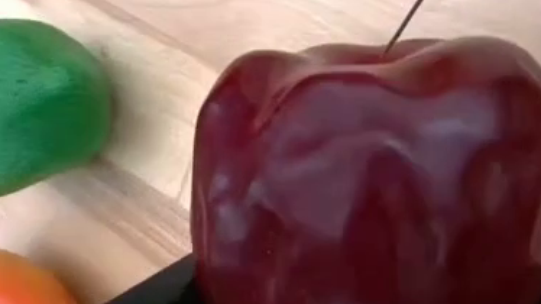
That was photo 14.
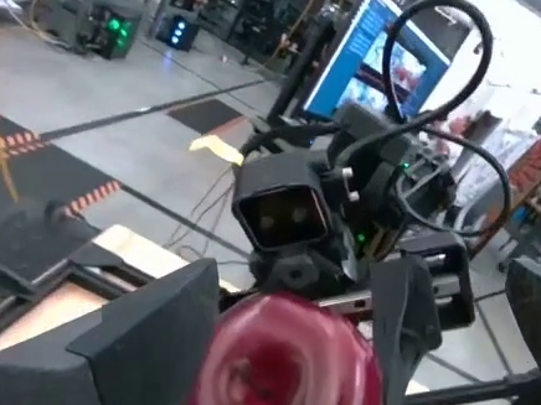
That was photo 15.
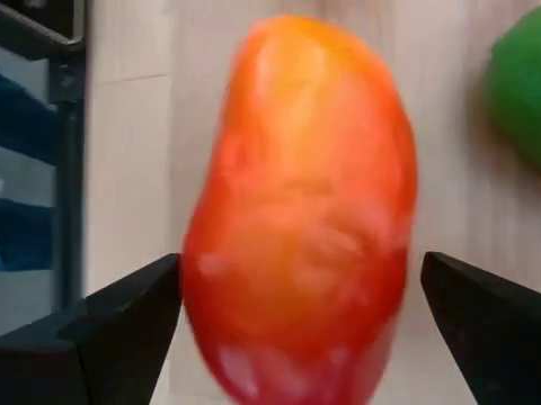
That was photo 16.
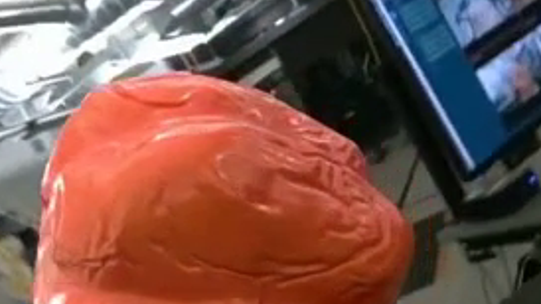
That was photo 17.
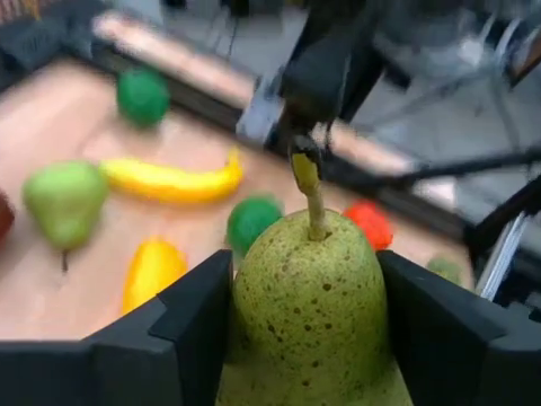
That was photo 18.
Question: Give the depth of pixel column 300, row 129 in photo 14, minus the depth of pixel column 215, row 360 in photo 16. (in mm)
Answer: -22 millimetres

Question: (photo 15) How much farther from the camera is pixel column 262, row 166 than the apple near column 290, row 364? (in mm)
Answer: 99 millimetres

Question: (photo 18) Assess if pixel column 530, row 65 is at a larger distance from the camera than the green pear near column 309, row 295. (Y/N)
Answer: Y

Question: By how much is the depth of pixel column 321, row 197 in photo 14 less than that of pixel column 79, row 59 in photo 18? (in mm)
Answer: 486 millimetres

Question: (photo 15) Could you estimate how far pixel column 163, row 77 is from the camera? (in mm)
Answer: 4693 millimetres

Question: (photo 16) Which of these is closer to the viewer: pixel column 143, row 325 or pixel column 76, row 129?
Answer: pixel column 143, row 325

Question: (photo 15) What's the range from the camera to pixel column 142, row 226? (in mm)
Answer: 2285 millimetres

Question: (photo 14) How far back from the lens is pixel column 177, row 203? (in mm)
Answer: 151 millimetres

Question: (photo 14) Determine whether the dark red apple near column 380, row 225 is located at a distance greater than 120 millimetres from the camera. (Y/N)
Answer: N

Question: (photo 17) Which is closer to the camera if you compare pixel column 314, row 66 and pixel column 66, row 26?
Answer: pixel column 66, row 26

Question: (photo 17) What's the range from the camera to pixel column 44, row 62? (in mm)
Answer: 4667 millimetres

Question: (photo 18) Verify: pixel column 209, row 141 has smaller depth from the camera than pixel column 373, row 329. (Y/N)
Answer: N

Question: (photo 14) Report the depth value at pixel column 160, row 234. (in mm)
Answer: 157 millimetres

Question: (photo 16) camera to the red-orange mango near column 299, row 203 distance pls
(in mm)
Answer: 84 millimetres

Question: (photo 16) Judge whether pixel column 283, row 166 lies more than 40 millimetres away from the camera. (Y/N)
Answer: Y

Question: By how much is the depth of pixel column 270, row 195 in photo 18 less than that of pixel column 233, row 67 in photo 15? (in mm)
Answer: 5448 millimetres

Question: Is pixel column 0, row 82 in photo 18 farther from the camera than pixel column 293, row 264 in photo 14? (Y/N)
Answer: Y

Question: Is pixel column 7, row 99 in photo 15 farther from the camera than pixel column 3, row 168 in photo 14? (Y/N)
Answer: Y

